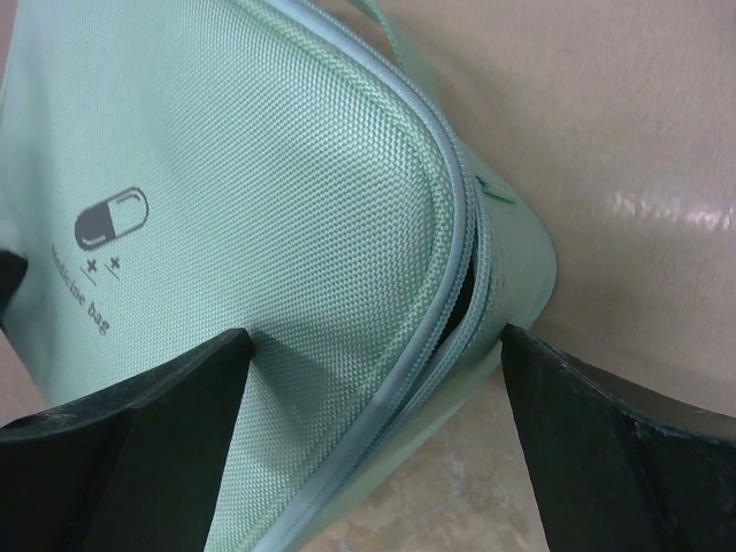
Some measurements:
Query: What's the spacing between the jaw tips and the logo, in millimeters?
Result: Around 117mm.
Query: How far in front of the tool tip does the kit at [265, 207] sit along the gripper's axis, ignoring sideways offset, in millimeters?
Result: Around 24mm.
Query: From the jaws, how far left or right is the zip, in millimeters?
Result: 22mm right.
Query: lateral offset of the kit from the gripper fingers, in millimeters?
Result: 33mm left.
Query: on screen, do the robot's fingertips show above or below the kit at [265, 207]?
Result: Below.
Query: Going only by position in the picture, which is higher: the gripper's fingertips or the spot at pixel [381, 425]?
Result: The gripper's fingertips.
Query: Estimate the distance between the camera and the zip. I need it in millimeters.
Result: Around 110mm.
